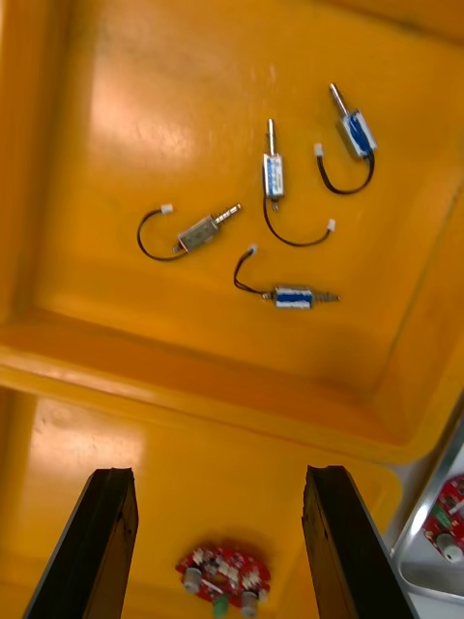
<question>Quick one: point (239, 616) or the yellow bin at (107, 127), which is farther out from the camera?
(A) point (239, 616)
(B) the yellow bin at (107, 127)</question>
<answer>A</answer>
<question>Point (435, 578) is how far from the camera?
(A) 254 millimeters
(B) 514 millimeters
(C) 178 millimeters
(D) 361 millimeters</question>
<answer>D</answer>
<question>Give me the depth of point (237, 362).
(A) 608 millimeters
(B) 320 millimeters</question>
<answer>B</answer>
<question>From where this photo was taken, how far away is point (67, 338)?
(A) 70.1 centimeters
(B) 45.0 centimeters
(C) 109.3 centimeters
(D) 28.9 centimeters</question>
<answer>D</answer>
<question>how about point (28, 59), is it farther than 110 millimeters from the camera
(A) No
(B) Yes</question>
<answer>B</answer>
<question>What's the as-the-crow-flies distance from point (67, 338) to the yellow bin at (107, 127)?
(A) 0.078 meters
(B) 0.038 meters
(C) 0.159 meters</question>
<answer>C</answer>
